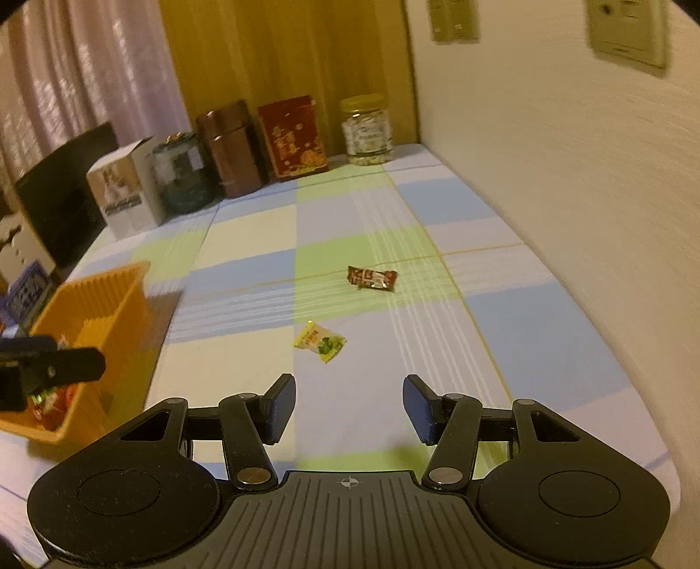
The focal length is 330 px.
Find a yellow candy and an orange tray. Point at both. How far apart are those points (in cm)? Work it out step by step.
Yellow candy: at (320, 342), depth ≈ 31.2 cm
Orange tray: at (101, 307), depth ≈ 39.9 cm
Gap in the image plane ≈ 35.5 cm
Depth gap = 39.9 - 31.2 = 8.7 cm
Total distance = sqrt(gap in the image plane^2 + depth gap^2) = sqrt(35.5^2 + 8.7^2) = 36.6 cm
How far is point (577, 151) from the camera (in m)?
0.231
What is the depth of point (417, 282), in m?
0.353
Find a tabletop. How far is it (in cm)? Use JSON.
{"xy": [503, 263], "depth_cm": 35.2}
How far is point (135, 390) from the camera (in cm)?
30.2
